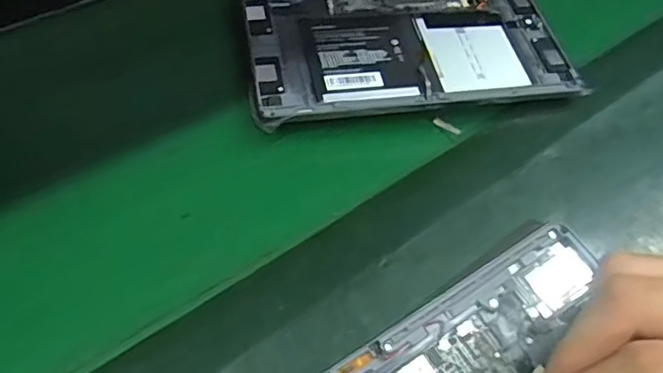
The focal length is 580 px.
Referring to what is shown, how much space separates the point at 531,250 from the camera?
25.1 centimetres

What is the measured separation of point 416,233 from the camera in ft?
1.255

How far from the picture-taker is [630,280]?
194 millimetres

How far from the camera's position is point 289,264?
361 mm

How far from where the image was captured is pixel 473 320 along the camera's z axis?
23.1 cm

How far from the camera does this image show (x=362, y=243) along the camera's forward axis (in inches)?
14.67

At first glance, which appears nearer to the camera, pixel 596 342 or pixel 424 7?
pixel 596 342

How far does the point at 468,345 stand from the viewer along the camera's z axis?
0.226 metres

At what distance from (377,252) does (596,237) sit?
6.16 inches

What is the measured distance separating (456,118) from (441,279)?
0.138m

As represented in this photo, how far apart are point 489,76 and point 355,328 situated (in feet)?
0.758

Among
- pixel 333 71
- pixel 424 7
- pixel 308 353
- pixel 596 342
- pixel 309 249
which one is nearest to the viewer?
pixel 596 342

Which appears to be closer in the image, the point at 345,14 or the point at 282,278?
the point at 282,278

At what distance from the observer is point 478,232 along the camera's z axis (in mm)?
387

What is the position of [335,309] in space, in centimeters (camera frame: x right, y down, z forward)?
(0.3, 7.2, 34.6)

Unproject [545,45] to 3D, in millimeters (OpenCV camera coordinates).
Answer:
(180, -119, 476)

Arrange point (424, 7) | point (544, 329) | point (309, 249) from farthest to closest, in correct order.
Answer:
point (424, 7) > point (309, 249) > point (544, 329)

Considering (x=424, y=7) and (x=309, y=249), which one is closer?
(x=309, y=249)

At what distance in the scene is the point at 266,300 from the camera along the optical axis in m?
0.349

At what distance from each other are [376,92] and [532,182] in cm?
13.0

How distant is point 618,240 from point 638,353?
24.0 centimetres

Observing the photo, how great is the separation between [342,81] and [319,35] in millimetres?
53

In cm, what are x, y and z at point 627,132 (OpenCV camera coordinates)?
(23.7, -4.4, 45.4)
